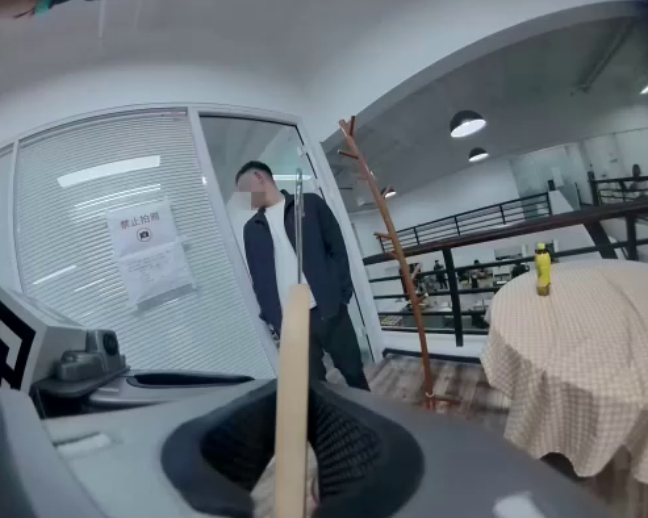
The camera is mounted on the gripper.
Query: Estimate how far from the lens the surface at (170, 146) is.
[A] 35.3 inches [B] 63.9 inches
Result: [A] 35.3 inches
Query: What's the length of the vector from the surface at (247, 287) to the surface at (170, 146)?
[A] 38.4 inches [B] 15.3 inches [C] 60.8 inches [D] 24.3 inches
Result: [A] 38.4 inches
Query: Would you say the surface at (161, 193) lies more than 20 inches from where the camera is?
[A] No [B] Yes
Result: [B] Yes
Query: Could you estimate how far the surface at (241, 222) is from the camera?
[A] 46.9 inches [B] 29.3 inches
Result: [A] 46.9 inches
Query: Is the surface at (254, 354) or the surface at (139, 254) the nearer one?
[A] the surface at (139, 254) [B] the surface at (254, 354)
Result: [A] the surface at (139, 254)
